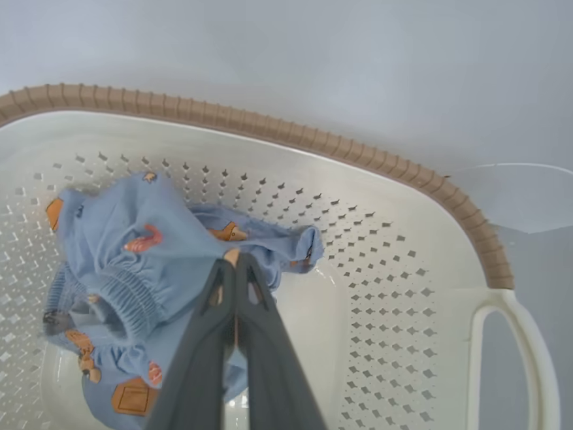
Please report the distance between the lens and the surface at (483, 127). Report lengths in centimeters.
About 17.3 centimeters
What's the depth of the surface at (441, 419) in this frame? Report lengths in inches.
About 7.2 inches
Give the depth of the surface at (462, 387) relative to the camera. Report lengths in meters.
About 0.177 meters
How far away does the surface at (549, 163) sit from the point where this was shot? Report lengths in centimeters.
About 20.4 centimeters
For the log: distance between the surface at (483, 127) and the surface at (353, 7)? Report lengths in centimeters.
About 10.4 centimeters
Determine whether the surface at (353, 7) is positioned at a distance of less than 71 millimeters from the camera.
No
